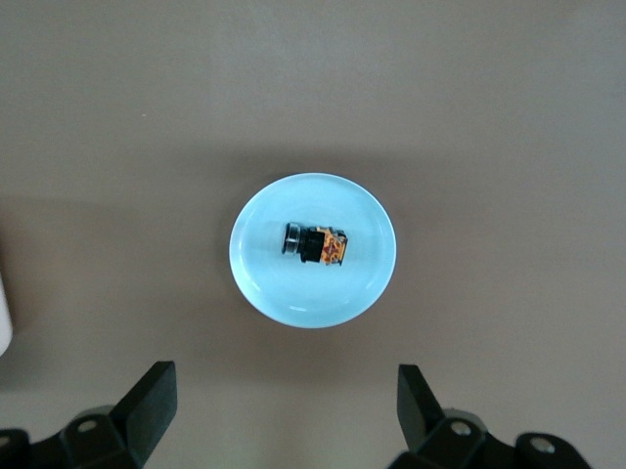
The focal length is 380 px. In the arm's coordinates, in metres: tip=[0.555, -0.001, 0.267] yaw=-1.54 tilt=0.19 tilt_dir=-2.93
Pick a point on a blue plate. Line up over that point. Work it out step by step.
Blue plate: pixel (313, 293)
Spot straight below the gripper: (294, 216)
Gap right in the image: about 0.020 m
Gap up in the image: about -0.096 m
Image right, in the arm's axes = (cos(yaw), sin(yaw)) = (cos(-1.54), sin(-1.54)) = (0.031, -1.000)
Image up, in the arm's axes = (-sin(yaw), cos(yaw)) = (1.000, 0.031)
Move = gap right * image right + gap up * image up = 0.020 * (0.031, -1.000) + (-0.096) * (1.000, 0.031) = (-0.095, -0.023) m
New position = tip + move = (0.555, -0.001) + (-0.095, -0.023) = (0.460, -0.024) m
Length of the move = sqrt((-0.095)^2 + (-0.023)^2) = 0.098 m
Lined up already (within 0.02 m)? 0.098 >= 0.02, so no
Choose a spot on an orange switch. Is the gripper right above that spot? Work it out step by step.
Orange switch: pixel (316, 243)
Spot straight below the gripper: (294, 216)
Gap right in the image: about 0.022 m
Gap up in the image: about -0.022 m
Image right, in the arm's axes = (cos(yaw), sin(yaw)) = (cos(-1.54), sin(-1.54)) = (0.031, -1.000)
Image up, in the arm's axes = (-sin(yaw), cos(yaw)) = (1.000, 0.031)
Move = gap right * image right + gap up * image up = 0.022 * (0.031, -1.000) + (-0.022) * (1.000, 0.031) = (-0.021, -0.023) m
New position = tip + move = (0.555, -0.001) + (-0.021, -0.023) = (0.534, -0.024) m
Length of the move = sqrt((-0.021)^2 + (-0.023)^2) = 0.031 m
Lined up (within 0.02 m)? 0.031 >= 0.02, so no
